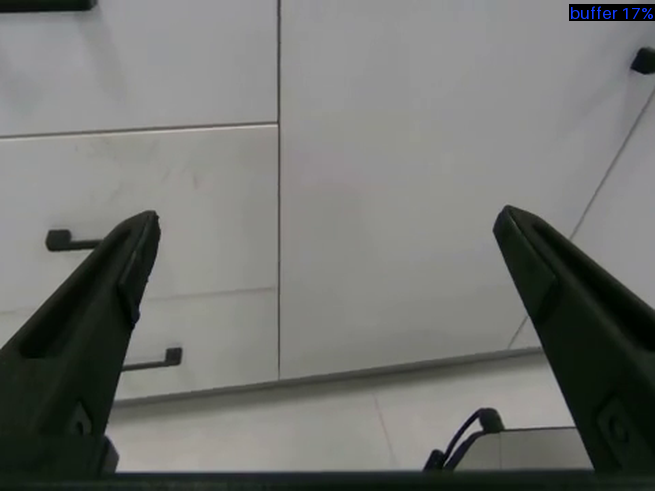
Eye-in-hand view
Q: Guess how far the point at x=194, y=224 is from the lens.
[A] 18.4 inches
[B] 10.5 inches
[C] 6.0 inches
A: A
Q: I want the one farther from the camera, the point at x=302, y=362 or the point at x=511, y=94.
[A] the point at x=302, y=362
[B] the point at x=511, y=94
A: A
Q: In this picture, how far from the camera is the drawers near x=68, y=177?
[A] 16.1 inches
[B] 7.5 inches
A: A
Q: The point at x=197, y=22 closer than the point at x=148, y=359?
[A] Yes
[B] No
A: A
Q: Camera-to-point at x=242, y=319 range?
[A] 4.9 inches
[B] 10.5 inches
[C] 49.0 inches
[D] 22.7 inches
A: D
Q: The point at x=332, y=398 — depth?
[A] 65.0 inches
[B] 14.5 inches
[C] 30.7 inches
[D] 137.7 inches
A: C
